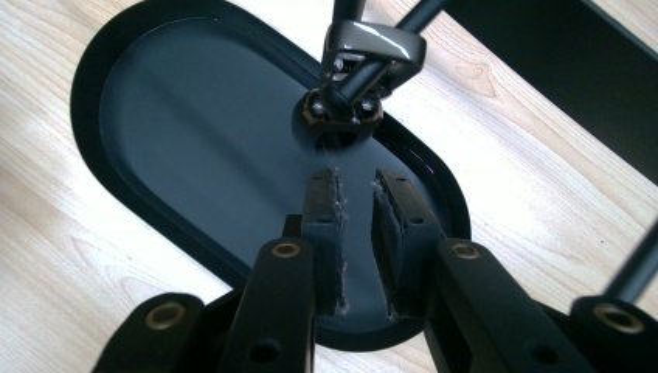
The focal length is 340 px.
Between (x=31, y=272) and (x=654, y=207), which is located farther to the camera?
(x=654, y=207)

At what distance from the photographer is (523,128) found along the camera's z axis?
0.875 feet

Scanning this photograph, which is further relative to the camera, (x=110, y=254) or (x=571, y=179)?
(x=571, y=179)

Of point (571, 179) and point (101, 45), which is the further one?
point (571, 179)

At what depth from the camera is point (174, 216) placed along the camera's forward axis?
248 millimetres

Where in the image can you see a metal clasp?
(371, 50)

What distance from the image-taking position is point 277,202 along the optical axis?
0.826 ft

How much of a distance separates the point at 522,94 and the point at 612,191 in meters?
0.11

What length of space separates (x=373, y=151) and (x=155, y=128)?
0.16 m

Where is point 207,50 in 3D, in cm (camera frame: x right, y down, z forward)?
(-9.1, -10.2, 25.3)

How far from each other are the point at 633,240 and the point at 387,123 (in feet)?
0.72

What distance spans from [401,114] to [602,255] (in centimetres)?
19.6

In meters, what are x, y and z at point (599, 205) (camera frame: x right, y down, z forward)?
(0.216, 0.016, 0.267)

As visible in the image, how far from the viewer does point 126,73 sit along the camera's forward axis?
250 millimetres

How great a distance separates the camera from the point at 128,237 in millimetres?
248

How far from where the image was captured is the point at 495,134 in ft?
0.87

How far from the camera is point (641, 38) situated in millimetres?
276

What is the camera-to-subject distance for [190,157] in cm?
25.0
